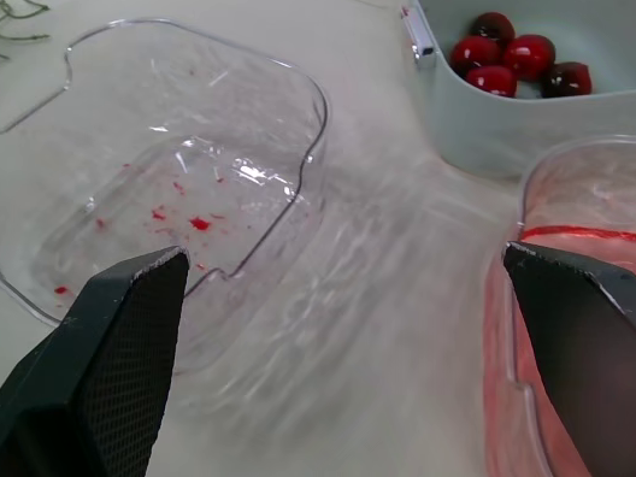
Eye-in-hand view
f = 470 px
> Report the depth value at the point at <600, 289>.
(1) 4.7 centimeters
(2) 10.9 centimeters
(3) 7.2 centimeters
(3) 7.2 centimeters
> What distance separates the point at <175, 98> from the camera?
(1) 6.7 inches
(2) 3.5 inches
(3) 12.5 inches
(3) 12.5 inches
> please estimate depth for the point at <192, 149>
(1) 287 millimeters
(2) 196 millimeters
(1) 287 millimeters
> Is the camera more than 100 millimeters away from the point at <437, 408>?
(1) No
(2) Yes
(2) Yes
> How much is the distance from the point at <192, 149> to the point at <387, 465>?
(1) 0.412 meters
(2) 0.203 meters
(2) 0.203 meters
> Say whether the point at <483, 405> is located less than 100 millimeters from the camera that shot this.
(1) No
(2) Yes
(1) No
